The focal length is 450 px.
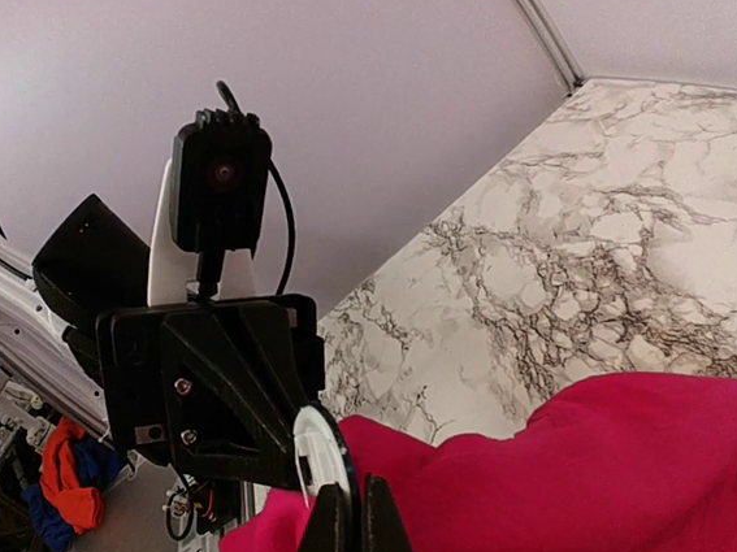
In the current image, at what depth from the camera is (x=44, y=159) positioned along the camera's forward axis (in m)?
0.513

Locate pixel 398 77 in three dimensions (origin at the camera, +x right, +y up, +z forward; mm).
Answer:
(47, 290, 613)

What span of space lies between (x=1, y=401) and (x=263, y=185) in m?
1.403

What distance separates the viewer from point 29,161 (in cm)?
50.7

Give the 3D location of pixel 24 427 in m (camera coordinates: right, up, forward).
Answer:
(-1.021, -0.460, 1.006)

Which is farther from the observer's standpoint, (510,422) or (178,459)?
(510,422)

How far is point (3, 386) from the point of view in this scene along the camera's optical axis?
2.205 ft

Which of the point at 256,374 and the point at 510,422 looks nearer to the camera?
the point at 256,374

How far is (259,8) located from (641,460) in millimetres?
639

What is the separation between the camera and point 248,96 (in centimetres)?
56.8

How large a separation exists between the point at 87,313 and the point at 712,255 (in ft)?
1.413

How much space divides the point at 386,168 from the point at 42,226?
0.534 m

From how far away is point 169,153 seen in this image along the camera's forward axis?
56.7 centimetres

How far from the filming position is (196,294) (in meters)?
0.186

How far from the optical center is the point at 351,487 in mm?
86

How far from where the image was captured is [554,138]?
551 mm

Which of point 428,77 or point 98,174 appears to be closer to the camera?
point 98,174

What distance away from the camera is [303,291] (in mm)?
687

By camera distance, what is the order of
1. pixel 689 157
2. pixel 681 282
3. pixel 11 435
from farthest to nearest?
pixel 11 435 > pixel 689 157 > pixel 681 282

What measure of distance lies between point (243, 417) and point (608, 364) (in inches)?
10.60

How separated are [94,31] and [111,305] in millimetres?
497

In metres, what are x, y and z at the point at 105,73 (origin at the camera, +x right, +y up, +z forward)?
(-0.358, 0.282, 0.500)

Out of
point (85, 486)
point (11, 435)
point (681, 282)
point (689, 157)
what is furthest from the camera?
point (11, 435)
